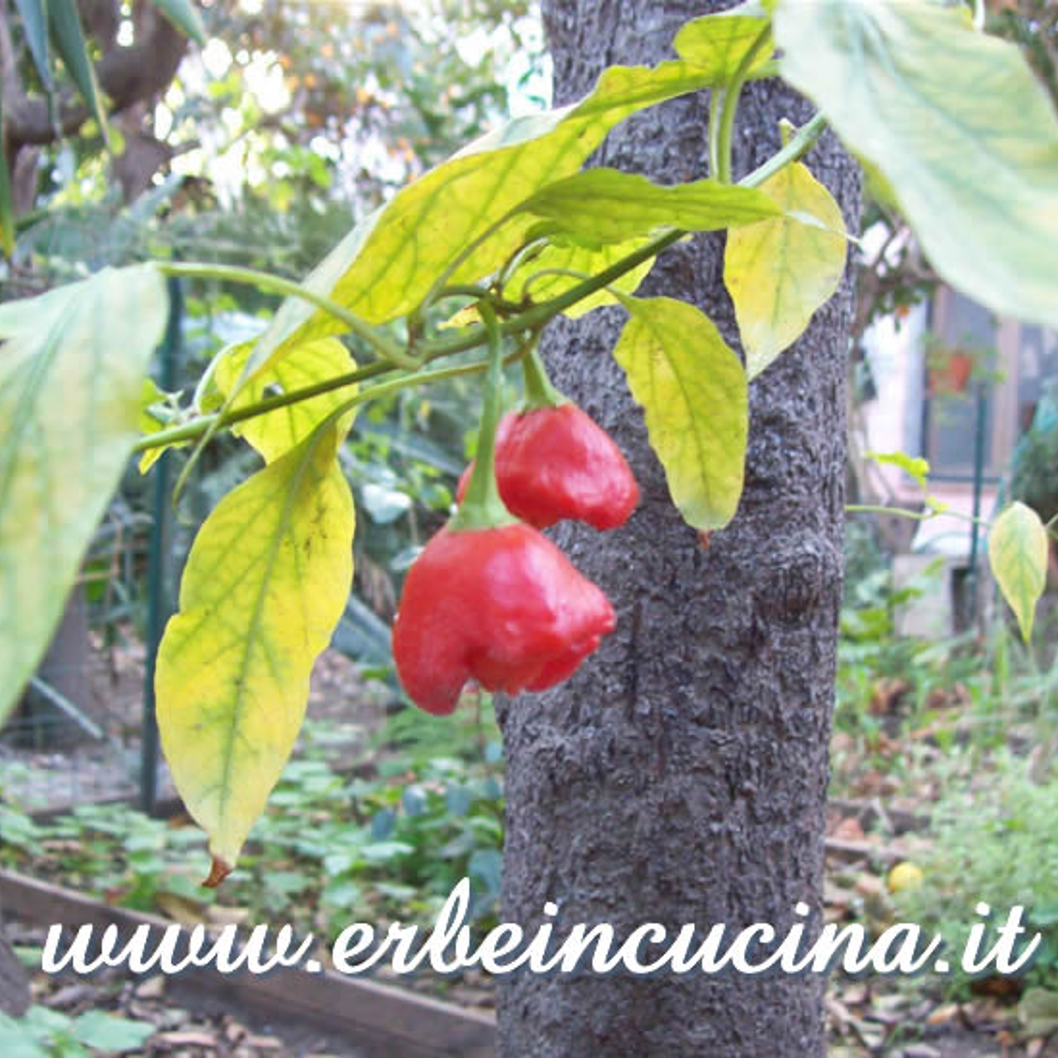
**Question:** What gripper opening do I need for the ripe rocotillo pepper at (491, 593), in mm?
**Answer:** 31

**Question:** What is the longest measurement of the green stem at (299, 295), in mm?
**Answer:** 42

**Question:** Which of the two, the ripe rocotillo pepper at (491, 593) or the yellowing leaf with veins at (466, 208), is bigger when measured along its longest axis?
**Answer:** yellowing leaf with veins

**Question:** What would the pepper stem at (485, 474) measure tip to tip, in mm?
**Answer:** 36

